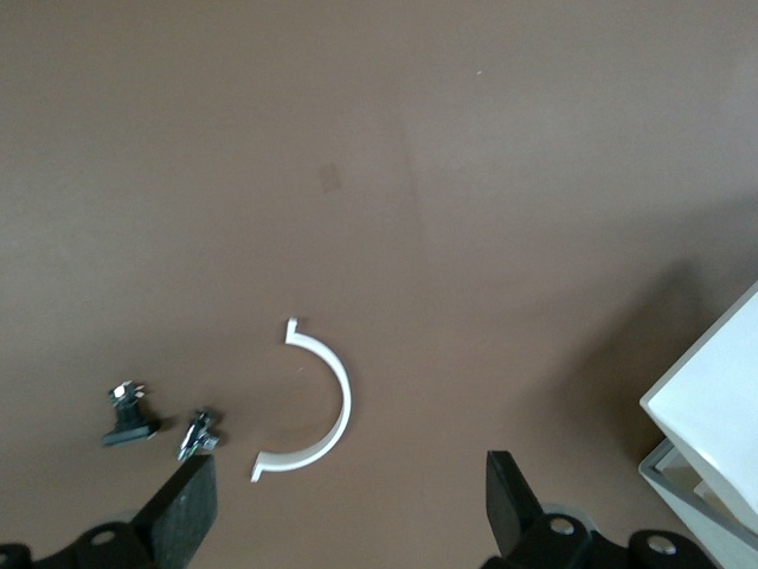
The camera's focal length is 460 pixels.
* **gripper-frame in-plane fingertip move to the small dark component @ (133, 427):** Left by 26.8 centimetres, down by 12.0 centimetres.
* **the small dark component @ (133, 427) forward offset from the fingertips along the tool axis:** 33.2 centimetres.
